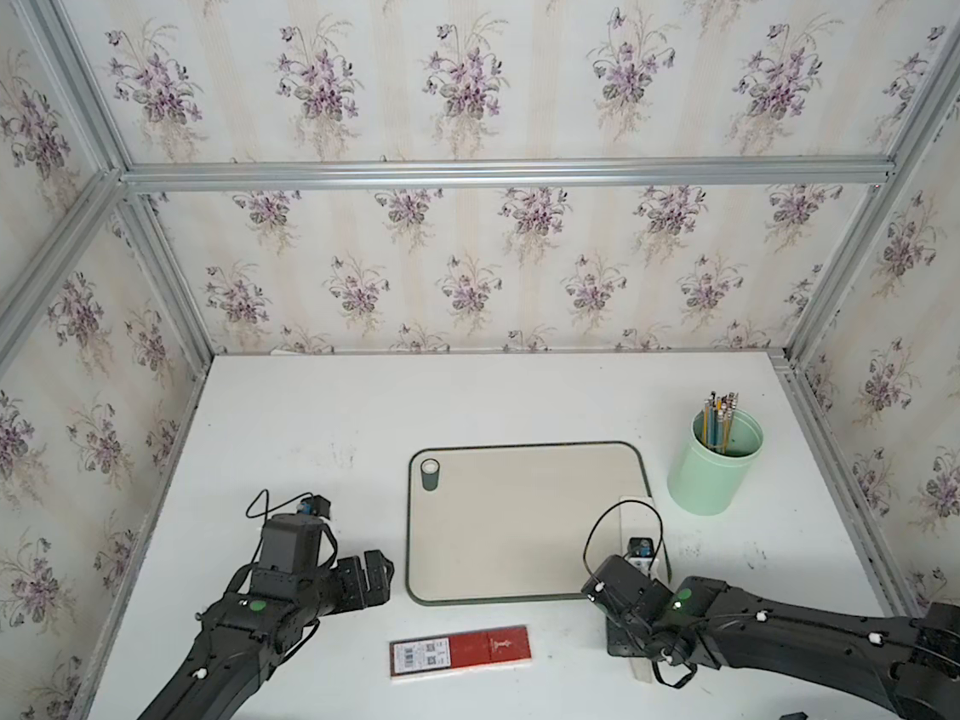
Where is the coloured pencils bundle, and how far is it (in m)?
(718, 409), 0.907 m
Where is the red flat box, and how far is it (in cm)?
(476, 651), 84.8 cm
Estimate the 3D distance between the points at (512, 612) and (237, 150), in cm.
81.3
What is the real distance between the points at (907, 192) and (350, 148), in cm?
87.6
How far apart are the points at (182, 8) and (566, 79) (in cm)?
52.1
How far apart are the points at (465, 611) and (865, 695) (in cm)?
52.8
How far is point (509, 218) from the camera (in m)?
1.068
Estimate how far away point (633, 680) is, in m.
0.838
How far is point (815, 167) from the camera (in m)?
0.978
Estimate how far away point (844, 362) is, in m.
1.145
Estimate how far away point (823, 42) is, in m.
0.857
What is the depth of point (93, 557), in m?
0.928
